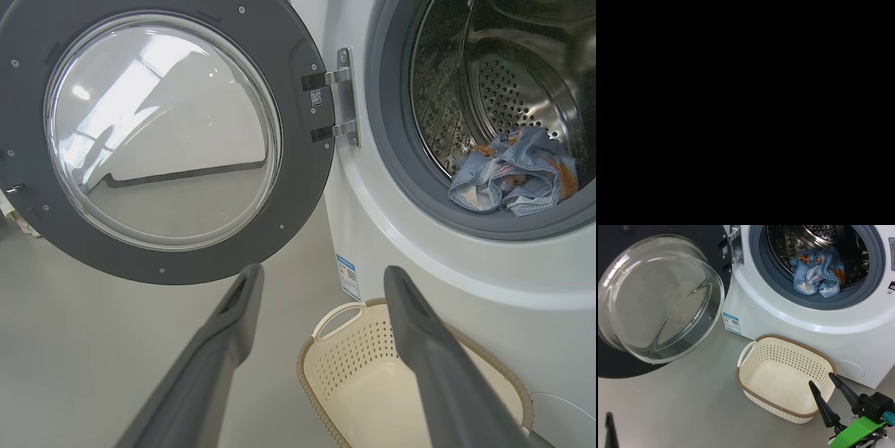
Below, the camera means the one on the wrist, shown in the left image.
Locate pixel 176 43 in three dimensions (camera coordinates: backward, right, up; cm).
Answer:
(-35.2, -14.0, 20.9)

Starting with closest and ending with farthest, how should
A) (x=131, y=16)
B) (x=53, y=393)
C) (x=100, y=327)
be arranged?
(x=131, y=16) < (x=53, y=393) < (x=100, y=327)

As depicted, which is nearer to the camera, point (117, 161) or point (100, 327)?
point (117, 161)

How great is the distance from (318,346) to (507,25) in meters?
0.611

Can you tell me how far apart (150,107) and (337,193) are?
322 millimetres

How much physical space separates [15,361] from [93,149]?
705mm

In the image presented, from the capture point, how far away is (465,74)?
539 millimetres

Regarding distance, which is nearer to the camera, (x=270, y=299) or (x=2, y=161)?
(x=2, y=161)

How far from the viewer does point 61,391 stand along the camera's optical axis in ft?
2.063

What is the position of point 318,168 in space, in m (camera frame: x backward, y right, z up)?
(-0.476, 0.035, 0.087)

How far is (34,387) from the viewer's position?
2.149 ft

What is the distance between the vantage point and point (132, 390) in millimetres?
605

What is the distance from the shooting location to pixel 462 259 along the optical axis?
0.390 meters

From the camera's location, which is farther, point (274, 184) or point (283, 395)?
point (283, 395)

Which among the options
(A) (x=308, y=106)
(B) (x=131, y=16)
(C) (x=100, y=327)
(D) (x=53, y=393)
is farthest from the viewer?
(C) (x=100, y=327)

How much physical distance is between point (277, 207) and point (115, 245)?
23.7 centimetres

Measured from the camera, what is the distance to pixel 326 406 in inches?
19.45

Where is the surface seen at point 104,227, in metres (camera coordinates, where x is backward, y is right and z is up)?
(-0.420, -0.261, -0.005)

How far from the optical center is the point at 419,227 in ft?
1.433

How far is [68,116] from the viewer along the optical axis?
35.5cm

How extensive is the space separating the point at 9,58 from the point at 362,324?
58.7 centimetres

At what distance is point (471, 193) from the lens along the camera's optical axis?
1.265 feet

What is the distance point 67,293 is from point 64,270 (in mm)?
180
